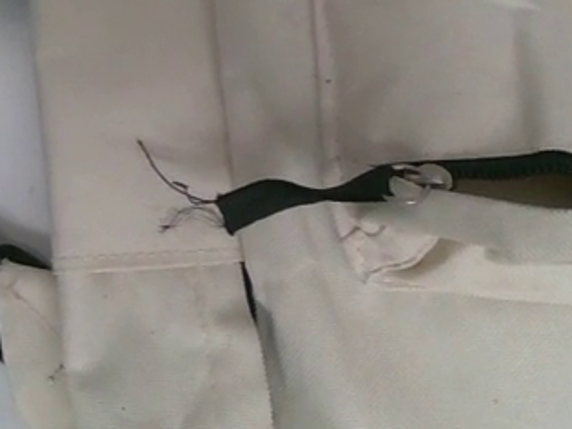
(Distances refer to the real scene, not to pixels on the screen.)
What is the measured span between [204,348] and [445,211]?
3.12 inches

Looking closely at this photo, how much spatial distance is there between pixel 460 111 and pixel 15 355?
147 mm

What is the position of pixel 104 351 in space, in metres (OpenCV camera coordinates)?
(-0.052, 0.039, 0.203)

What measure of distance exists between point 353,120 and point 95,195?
7.6 centimetres

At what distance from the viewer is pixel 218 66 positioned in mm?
203

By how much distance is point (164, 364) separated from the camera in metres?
0.204

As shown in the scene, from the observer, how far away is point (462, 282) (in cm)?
19.9

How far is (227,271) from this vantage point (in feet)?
0.675

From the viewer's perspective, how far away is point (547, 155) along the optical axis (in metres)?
0.174

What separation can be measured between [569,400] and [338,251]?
78mm

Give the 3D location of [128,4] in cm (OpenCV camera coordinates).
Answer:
(-4.7, -6.2, 20.5)

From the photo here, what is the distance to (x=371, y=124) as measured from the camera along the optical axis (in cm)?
19.2

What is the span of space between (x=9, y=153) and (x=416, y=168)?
130mm

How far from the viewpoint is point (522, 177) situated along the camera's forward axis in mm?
175

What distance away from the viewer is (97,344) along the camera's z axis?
20.3 centimetres

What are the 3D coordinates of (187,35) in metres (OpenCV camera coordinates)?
(-0.029, -0.052, 0.204)

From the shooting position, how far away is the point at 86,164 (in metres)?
0.204

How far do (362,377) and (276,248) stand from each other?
0.142ft
